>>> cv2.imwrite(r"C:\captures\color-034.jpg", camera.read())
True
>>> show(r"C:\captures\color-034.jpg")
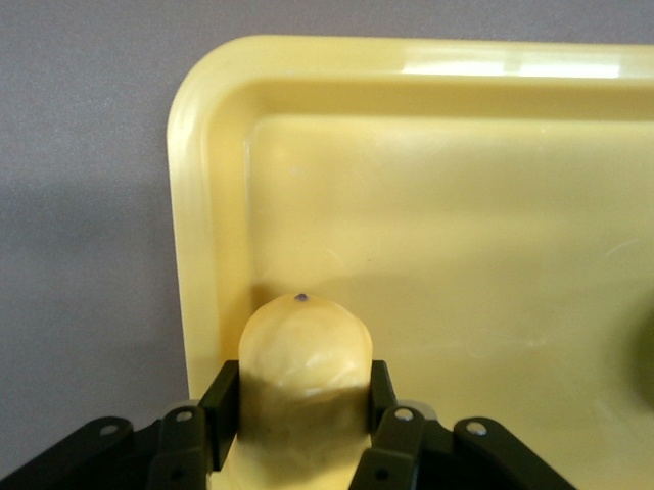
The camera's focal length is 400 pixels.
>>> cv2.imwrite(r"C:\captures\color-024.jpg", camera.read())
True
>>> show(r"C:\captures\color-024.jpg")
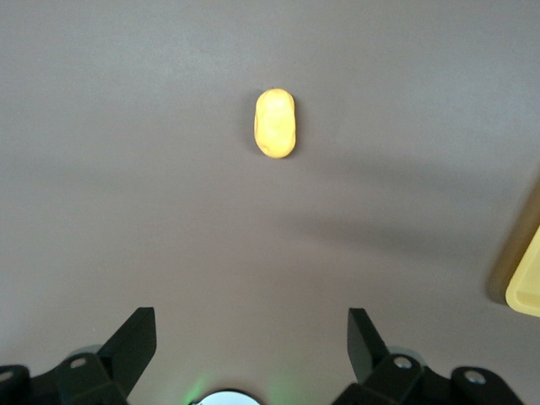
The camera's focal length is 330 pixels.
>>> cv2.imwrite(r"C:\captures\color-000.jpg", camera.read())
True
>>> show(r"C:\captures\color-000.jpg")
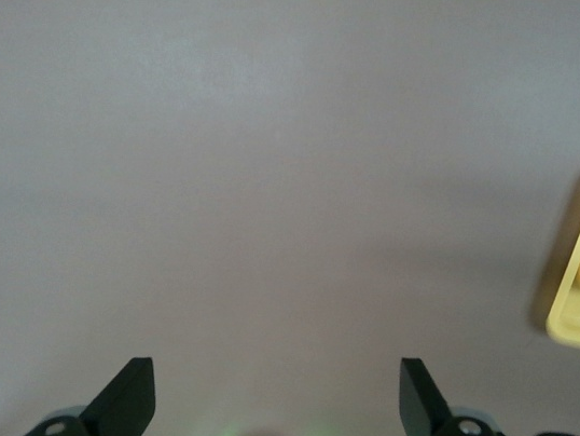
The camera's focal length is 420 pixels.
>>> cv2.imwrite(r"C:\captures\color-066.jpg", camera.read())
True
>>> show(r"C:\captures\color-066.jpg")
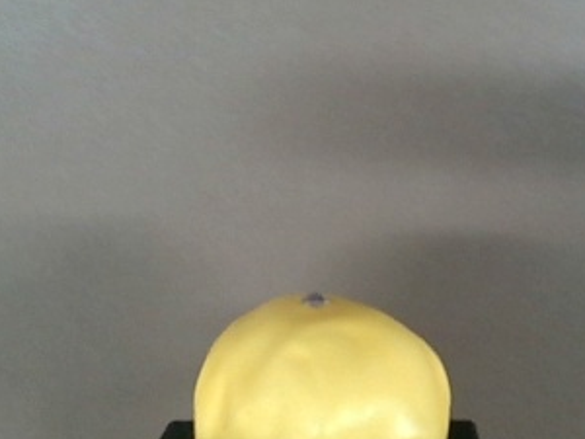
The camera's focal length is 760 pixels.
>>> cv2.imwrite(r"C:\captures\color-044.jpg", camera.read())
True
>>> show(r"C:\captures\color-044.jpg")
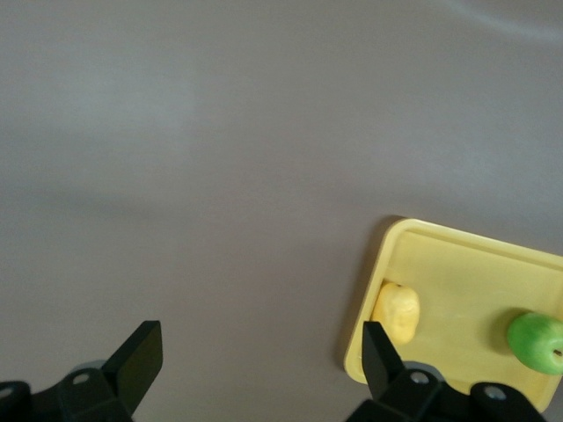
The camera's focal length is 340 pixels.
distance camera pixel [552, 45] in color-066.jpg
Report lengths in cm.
23.4
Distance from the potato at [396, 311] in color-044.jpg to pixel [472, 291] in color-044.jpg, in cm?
13.6
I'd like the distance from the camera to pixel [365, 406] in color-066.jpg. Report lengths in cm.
13.0
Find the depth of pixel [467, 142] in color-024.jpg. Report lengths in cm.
46.1
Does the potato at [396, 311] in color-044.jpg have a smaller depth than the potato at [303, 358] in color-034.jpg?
No
